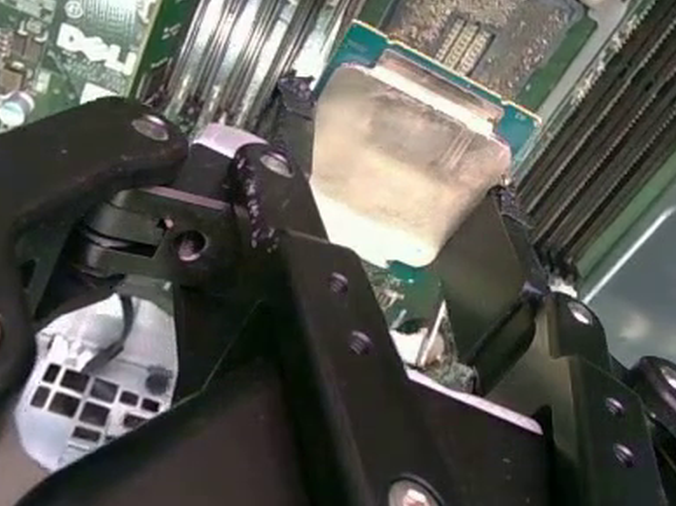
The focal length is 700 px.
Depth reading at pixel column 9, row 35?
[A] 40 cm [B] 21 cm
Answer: [B]
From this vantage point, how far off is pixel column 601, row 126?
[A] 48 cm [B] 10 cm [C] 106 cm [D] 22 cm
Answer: [D]
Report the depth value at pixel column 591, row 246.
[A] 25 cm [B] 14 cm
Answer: [A]
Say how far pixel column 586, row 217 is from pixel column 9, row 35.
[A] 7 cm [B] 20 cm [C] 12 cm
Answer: [B]
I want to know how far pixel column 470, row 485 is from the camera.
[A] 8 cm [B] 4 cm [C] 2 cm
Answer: [A]
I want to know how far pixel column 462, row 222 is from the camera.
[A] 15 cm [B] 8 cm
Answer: [A]
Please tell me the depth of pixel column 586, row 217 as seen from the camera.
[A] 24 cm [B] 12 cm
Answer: [A]
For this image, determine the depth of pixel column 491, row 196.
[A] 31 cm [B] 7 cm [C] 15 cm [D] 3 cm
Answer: [C]
